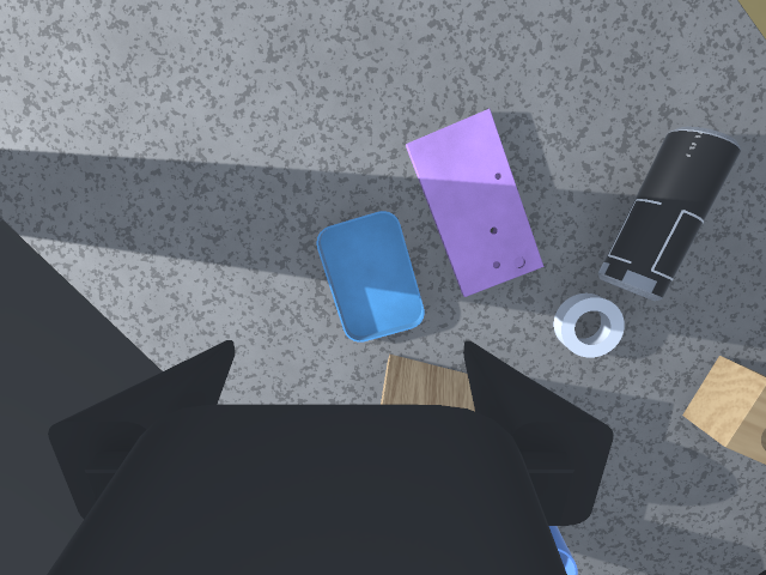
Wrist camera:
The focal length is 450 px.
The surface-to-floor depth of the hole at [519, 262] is 4 mm.
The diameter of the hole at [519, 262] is 10 mm.
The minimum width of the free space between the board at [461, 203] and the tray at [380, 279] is 29 mm.
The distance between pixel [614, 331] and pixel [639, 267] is 69 mm.
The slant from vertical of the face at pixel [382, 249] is 90°.
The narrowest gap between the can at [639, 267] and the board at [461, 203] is 46 mm.
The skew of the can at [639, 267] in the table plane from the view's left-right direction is 69°.
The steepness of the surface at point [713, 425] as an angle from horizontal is 90°.
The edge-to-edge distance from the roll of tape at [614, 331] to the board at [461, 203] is 43 mm.
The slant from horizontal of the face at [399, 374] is 65°.
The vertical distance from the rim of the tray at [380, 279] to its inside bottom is 13 mm.
